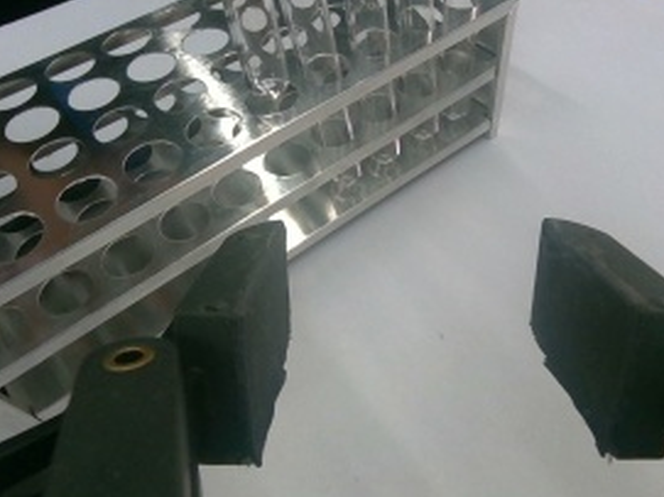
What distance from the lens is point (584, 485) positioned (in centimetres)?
16.7

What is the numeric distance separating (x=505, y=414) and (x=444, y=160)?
0.427ft

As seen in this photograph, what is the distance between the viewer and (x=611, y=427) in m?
0.075

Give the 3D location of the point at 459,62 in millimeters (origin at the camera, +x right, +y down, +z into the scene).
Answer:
(57, -83, 235)

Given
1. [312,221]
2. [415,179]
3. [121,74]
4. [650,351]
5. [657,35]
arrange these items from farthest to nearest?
[657,35] → [415,179] → [312,221] → [121,74] → [650,351]

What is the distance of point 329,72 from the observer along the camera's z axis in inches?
7.72

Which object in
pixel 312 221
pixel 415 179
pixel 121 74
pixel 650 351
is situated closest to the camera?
pixel 650 351

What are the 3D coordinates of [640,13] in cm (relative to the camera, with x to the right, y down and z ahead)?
(19.1, -14.6, 31.8)

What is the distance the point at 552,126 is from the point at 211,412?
24.7cm

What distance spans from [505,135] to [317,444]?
0.584ft

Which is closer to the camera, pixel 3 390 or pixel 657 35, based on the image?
pixel 3 390

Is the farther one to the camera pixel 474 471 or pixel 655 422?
pixel 474 471

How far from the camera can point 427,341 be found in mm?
206

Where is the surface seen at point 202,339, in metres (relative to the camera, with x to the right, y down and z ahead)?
(-0.018, 0.013, 0.077)

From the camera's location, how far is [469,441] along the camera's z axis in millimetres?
181

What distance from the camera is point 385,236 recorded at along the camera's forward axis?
0.240 meters

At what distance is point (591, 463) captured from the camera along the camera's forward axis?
171 mm

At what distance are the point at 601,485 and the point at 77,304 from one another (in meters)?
0.186

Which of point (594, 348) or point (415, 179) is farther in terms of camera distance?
point (415, 179)

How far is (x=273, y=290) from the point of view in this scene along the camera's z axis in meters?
0.095

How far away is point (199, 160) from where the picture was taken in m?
0.176

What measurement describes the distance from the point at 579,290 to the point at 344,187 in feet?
0.522
